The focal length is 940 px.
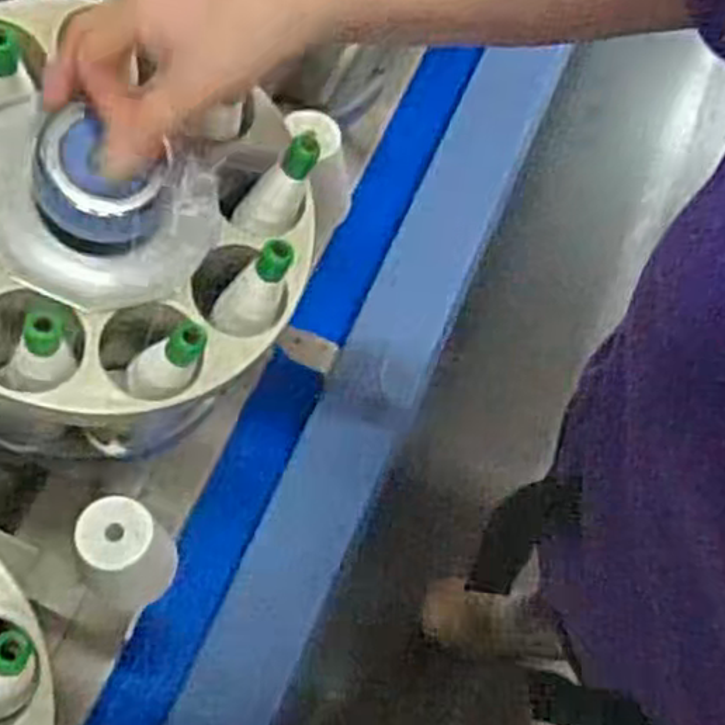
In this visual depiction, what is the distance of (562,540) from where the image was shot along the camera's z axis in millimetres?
481

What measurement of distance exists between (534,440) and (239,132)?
1056 mm

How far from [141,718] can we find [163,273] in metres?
0.598

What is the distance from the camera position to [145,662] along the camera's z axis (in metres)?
0.993

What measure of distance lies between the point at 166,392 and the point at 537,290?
110.0 centimetres

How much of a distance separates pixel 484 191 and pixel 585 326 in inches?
11.36

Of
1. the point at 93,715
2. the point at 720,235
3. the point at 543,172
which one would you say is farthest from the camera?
the point at 543,172

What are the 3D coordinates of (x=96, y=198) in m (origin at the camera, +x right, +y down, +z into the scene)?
(-0.138, -0.085, 0.496)

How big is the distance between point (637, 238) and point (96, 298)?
3.894ft

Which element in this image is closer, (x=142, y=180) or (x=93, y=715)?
(x=142, y=180)

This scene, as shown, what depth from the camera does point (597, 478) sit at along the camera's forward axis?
1.597 ft

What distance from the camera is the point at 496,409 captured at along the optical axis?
1539 mm

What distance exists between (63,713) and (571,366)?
37.77 inches

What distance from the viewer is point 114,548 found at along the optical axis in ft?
1.870

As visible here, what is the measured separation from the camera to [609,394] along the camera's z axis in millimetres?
488

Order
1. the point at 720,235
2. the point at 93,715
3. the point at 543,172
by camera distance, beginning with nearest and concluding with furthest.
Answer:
the point at 720,235, the point at 93,715, the point at 543,172

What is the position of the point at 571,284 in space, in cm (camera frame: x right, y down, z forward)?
(34.5, -12.8, 155.3)

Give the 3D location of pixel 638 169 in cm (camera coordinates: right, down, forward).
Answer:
(43.8, -30.6, 149.7)

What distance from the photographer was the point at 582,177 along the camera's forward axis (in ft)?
4.910

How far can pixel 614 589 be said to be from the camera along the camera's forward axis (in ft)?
1.532

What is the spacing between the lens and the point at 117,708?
98.5cm

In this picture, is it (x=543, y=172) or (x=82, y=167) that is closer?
(x=82, y=167)

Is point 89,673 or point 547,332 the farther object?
point 547,332
